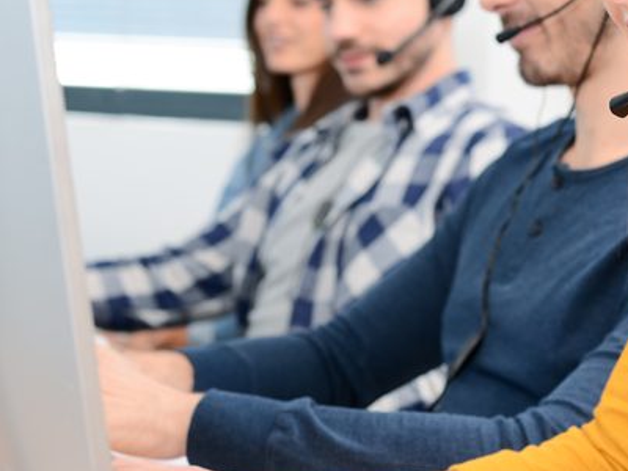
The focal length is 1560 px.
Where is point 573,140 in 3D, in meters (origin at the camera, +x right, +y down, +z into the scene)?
(0.29, -0.10, 1.71)

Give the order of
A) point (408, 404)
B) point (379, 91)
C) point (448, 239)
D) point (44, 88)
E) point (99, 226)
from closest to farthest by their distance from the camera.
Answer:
point (44, 88), point (448, 239), point (408, 404), point (379, 91), point (99, 226)

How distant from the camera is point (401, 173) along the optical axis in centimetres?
237

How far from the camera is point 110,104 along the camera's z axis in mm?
3605

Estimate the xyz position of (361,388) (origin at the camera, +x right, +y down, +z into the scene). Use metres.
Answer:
(0.06, 0.18, 1.81)

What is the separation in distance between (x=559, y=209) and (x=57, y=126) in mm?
1016

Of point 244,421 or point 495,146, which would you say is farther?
point 495,146

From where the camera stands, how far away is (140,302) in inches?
113

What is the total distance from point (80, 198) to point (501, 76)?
0.96 m

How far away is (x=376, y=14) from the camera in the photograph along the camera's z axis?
2.60m

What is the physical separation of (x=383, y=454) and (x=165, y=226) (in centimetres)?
202

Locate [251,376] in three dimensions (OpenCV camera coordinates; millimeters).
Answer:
(-71, 162, 1818)

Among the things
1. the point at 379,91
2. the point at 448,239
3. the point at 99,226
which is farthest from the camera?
the point at 99,226

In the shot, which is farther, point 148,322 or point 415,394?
point 148,322

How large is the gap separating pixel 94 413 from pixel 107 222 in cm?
263

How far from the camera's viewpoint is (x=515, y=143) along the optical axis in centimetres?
177

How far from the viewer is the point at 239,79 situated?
11.7 ft

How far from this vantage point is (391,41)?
2591mm

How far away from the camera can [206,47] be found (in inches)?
140

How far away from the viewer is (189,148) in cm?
332

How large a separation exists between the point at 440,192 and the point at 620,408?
1091 millimetres

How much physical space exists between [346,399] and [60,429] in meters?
1.11
